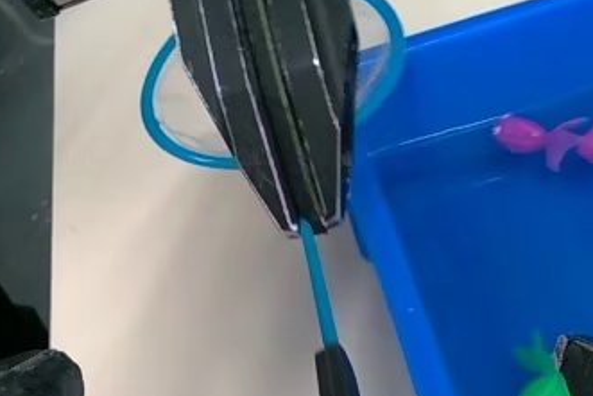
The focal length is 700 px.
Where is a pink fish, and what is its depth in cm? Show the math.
Pixel: (518, 133)
Endpoints: (496, 141), (571, 145)
Apparent size = √((571 − 496)² + (145 − 141)²) = 75 px
Actual size ≈ 3.1 cm
Depth = focal length × actual size ÷ apparent size = 700 × 3.1 ÷ 75 = 28.9 cm
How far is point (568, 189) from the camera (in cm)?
29.0
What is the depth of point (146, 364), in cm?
31.6
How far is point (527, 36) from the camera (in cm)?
27.2
